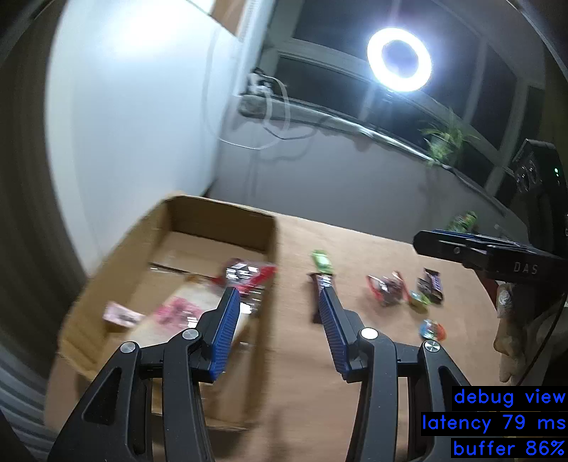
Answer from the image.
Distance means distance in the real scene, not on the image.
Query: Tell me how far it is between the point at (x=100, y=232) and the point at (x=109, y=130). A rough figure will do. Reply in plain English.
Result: ~132 millimetres
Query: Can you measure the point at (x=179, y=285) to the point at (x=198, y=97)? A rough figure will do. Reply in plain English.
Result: Estimated: 417 millimetres.
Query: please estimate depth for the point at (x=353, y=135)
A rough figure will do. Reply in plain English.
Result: Approximately 685 millimetres.
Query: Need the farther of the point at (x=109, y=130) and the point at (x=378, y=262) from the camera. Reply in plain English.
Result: The point at (x=378, y=262) lies farther out.
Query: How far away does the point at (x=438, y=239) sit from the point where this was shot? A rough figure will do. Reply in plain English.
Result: The point at (x=438, y=239) sits about 128 millimetres away.
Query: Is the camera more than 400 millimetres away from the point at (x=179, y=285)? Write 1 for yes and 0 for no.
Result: 0
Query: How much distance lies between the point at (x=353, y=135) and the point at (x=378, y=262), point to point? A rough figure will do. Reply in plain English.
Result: Roughly 512 millimetres in a straight line.
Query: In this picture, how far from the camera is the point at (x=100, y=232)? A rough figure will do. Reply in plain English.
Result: Roughly 219 millimetres from the viewpoint.
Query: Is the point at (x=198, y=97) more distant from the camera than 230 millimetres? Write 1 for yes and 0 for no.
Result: 1
